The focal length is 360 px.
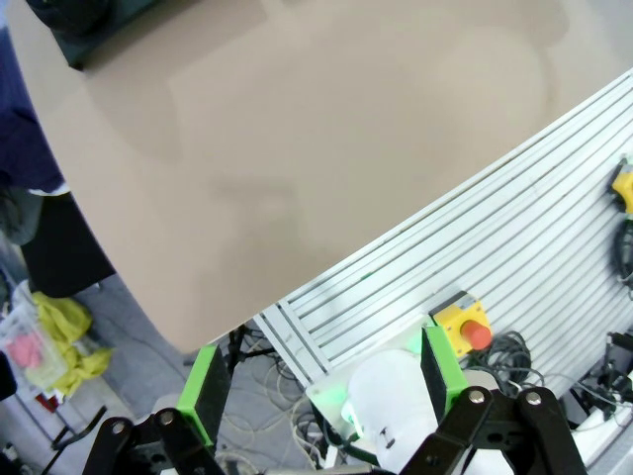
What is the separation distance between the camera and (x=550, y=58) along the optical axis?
0.391 metres

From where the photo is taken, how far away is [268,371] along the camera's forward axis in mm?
1375

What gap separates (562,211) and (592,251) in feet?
0.456

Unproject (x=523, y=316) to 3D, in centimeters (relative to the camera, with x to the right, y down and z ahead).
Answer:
(39.3, 13.9, 60.6)

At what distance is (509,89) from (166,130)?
1.392 feet

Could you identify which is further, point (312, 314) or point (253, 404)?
point (253, 404)

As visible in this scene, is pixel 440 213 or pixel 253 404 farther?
pixel 253 404

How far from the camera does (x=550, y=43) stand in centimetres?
38.6

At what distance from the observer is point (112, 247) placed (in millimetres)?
372

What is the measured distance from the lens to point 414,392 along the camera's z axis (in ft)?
1.489

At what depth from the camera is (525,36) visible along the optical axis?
38.2 cm

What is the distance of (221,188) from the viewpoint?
37.7 centimetres

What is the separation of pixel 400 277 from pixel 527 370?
1.085 ft

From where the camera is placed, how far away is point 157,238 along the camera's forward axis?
1.237 feet

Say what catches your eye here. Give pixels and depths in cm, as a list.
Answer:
- aluminium frame rail (553, 207): 57.5 cm
- red stop button (475, 333): 48.7 cm

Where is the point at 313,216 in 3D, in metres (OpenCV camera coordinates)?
(-0.007, -0.030, 0.392)

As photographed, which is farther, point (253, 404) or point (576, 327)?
point (253, 404)

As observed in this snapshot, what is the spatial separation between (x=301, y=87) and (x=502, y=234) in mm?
425
